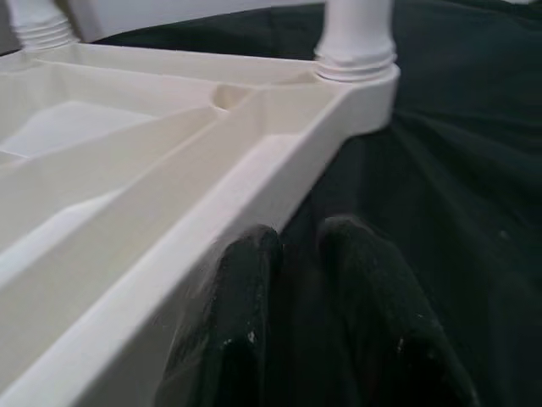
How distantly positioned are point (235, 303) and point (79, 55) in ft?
0.95

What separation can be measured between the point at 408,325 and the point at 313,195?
10.0 centimetres

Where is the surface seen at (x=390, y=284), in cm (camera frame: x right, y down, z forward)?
(2.3, 1.6, 6.5)

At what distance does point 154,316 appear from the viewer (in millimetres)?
81

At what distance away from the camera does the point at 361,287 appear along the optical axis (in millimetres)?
67

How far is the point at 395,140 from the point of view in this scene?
0.588 feet

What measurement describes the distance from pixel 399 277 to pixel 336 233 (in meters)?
0.02

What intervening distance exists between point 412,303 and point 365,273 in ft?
0.03

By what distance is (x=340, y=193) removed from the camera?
0.15 metres

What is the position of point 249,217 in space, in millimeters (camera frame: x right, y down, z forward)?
(-7, 6, 105)

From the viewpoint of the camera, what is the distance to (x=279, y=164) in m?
0.13

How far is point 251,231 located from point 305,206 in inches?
2.40

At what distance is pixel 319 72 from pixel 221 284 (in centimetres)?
13.6

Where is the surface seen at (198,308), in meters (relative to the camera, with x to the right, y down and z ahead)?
(-0.014, 0.021, 0.065)

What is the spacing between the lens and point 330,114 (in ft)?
0.53

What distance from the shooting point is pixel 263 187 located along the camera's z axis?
116 millimetres

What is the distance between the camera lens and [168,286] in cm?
8.7

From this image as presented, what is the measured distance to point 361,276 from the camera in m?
0.07
